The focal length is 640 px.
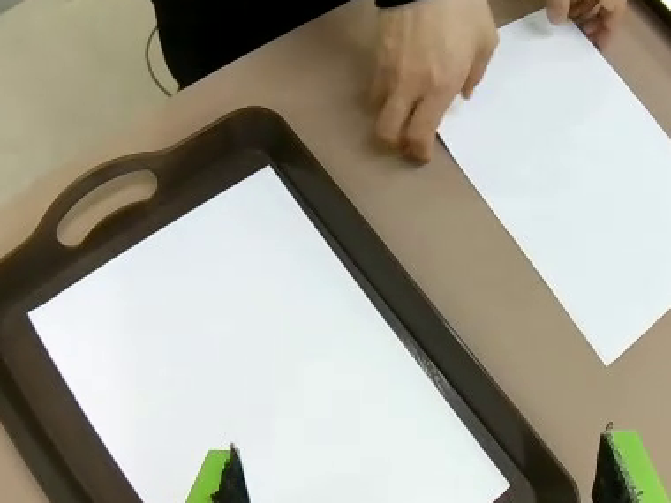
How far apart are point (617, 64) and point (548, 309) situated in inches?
10.82

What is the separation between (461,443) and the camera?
1.425 feet

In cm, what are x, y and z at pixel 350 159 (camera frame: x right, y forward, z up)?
(1.1, 49.9, 7.2)

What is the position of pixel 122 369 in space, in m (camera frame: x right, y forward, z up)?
(-0.148, 0.421, -0.081)

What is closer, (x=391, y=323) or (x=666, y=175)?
(x=391, y=323)

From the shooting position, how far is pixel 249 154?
481 mm

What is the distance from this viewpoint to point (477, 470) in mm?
429

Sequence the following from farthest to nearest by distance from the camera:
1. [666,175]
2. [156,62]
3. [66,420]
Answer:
[156,62], [666,175], [66,420]

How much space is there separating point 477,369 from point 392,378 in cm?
6.0

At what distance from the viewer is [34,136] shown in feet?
4.526

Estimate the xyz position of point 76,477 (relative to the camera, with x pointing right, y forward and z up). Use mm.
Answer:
(-178, 393, -152)

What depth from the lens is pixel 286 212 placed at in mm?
472

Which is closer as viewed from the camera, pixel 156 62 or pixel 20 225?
pixel 20 225

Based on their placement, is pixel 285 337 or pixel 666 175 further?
pixel 666 175

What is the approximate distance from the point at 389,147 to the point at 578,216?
0.558 feet

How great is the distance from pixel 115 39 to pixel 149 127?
116.6 cm

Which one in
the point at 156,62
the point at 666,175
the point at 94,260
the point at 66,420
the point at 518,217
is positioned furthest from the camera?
the point at 156,62

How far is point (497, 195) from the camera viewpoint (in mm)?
506

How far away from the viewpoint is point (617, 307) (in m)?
0.489

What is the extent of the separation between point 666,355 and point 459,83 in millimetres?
284

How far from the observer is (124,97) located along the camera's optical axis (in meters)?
1.438

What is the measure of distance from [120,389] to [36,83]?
1.269 m

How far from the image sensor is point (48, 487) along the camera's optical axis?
1.221ft
